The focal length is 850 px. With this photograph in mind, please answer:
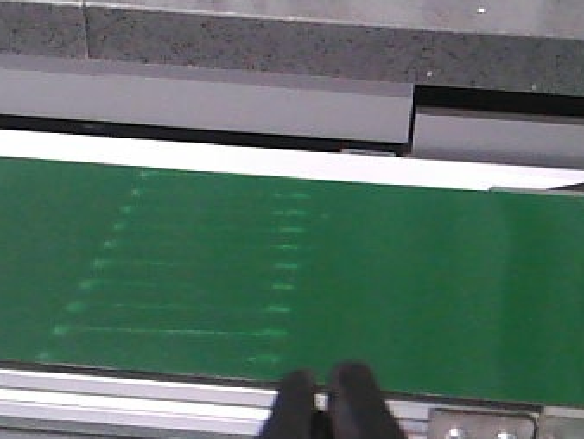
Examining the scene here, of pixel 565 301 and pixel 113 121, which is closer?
pixel 565 301

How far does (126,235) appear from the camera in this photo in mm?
361

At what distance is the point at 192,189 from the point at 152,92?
0.219 m

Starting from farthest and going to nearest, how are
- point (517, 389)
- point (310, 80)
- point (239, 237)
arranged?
point (310, 80) > point (239, 237) > point (517, 389)

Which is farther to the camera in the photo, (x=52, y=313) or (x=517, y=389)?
(x=52, y=313)

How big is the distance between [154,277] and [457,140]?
12.92 inches

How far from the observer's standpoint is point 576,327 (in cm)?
31.2

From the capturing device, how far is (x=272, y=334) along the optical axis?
30.4 centimetres

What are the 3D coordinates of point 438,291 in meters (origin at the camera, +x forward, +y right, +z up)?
(0.330, 0.057, -0.028)

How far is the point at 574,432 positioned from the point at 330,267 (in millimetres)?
115

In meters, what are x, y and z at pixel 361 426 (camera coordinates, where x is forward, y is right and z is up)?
(0.095, 0.008, -0.023)

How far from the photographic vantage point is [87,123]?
617mm

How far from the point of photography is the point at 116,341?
29.9 centimetres

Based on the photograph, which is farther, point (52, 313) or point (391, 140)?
point (391, 140)

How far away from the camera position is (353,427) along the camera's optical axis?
9.4 cm

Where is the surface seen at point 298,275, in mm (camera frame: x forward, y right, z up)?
(338, 2, -22)

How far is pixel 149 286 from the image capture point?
0.330 m

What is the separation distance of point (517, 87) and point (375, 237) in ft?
0.809

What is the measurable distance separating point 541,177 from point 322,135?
15.6cm

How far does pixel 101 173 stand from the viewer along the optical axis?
0.409 meters

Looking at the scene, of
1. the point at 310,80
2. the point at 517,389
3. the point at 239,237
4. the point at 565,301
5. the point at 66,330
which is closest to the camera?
the point at 517,389

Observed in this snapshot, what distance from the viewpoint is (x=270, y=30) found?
1.838 ft
